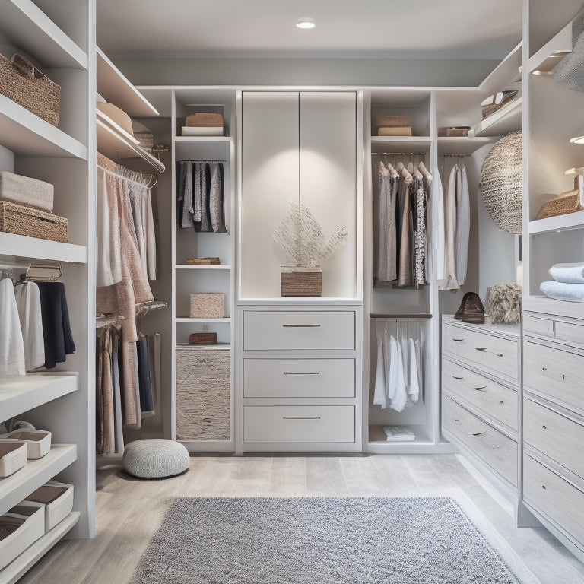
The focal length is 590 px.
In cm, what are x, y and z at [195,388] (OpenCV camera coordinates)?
(-64, 64, 389)

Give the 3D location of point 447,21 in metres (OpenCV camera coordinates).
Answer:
(0.97, -1.68, 3.65)

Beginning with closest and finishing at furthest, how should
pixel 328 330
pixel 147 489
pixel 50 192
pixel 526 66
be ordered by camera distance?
pixel 50 192 → pixel 526 66 → pixel 147 489 → pixel 328 330

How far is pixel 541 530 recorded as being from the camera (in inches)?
104

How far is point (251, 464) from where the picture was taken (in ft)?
12.0

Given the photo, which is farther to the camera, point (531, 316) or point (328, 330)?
point (328, 330)

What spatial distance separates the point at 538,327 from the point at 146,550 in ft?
6.21

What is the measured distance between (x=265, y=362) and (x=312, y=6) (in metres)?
2.21

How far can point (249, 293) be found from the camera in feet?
13.4

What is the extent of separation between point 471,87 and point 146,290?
104 inches

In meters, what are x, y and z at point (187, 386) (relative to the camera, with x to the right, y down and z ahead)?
(-0.70, 0.63, 3.90)

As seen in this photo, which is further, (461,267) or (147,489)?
(461,267)

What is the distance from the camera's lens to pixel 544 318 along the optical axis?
2443 mm

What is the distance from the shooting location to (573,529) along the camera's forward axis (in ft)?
7.06

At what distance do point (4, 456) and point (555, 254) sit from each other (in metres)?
2.45

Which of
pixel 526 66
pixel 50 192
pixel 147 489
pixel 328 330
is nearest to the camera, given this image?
pixel 50 192

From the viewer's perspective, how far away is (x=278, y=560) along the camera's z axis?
7.66ft

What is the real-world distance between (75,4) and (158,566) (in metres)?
2.32

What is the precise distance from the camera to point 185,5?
3.42 meters

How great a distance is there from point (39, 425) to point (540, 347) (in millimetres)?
2156

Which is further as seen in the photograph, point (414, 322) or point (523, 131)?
point (414, 322)

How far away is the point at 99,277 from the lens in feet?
9.83

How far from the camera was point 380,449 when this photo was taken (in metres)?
3.92
